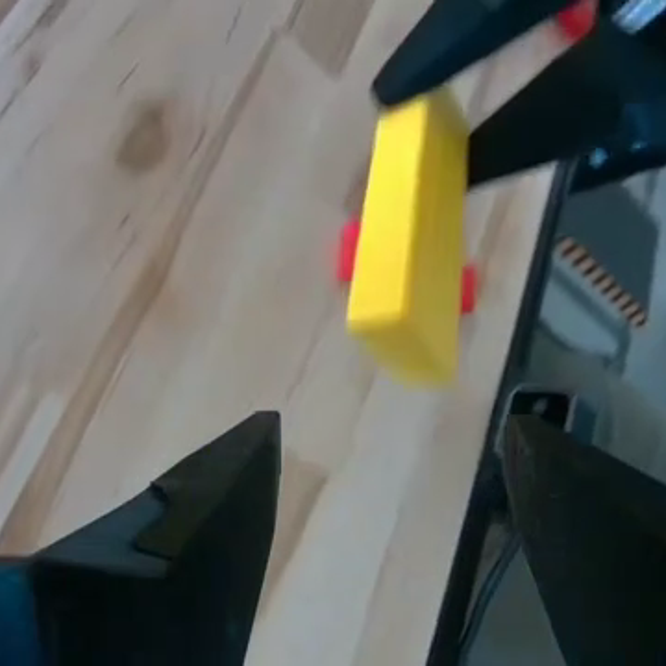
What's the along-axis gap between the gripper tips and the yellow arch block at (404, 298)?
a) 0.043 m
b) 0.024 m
b
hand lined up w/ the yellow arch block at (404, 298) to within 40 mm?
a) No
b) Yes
b
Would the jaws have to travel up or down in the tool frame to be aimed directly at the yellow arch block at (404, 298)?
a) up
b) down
a
